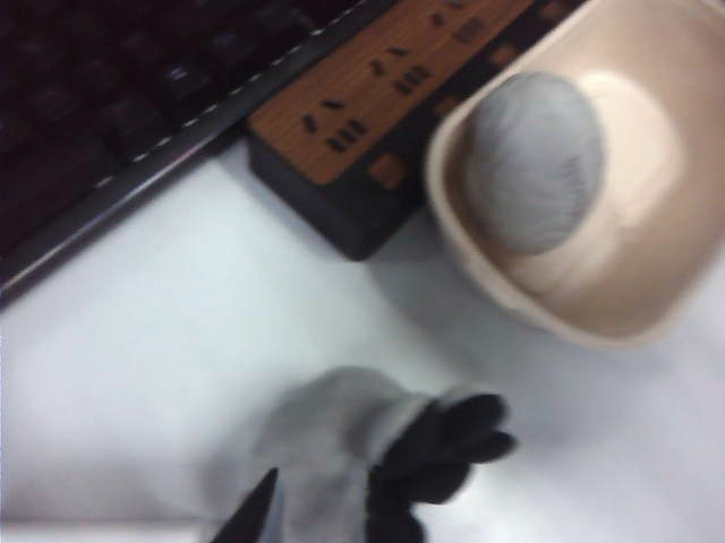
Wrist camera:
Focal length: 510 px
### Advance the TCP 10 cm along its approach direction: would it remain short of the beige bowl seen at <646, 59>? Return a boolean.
true

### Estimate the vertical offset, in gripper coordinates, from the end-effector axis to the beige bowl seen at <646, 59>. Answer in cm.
up by 4.6

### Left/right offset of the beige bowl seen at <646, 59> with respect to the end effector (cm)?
right by 15.0

